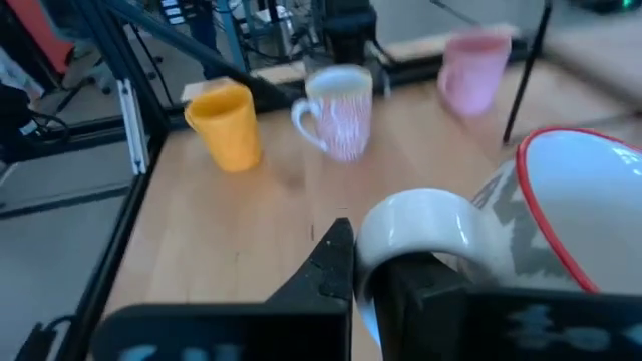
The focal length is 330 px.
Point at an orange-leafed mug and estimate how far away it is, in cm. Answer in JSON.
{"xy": [226, 98], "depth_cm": 45.9}
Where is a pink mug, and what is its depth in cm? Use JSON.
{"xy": [477, 50], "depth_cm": 47.9}
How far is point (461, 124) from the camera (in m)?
0.487
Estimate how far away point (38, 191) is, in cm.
171.3
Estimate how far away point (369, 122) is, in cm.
44.0
